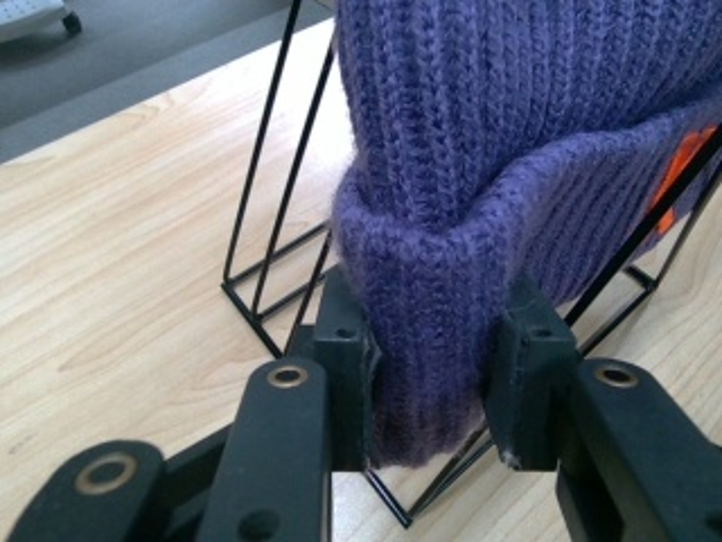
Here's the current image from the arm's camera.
What is the distance between the camera and the surface at column 700, row 132? Answer in meters. Reply in plain English. 0.093 m.
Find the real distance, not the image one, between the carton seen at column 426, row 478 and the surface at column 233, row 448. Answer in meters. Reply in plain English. I can't tell, because I don't see any carton.
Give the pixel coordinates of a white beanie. This photo doesn't show any white beanie.
